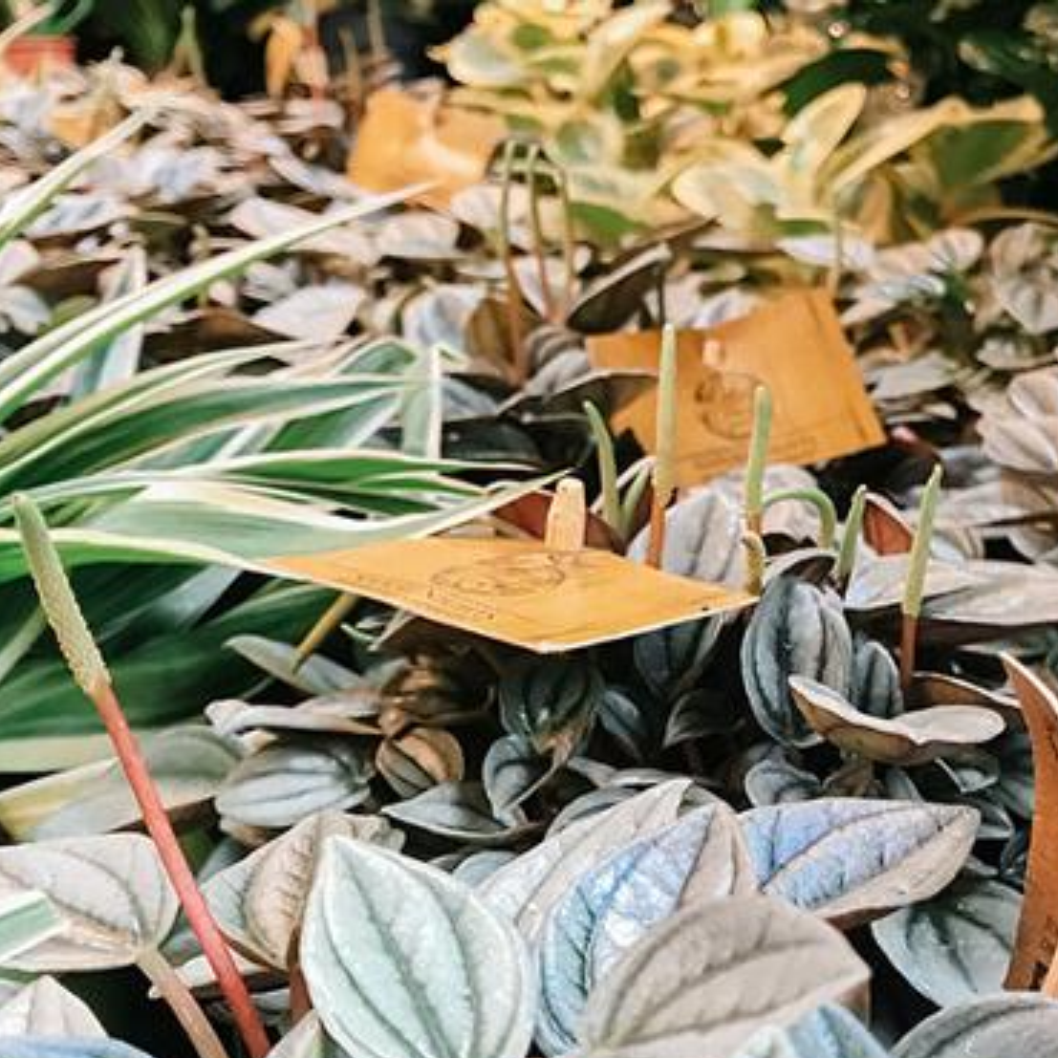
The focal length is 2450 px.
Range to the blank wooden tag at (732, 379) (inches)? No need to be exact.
The blank wooden tag at (732, 379) sits about 24 inches away.

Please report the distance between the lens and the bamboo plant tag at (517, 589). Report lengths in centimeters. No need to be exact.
45 centimeters.

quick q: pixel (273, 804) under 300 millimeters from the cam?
No

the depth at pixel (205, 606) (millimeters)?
576 millimeters, roughly.

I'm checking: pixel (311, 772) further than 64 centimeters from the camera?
No

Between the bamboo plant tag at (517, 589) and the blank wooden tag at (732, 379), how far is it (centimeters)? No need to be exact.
About 18 centimeters.

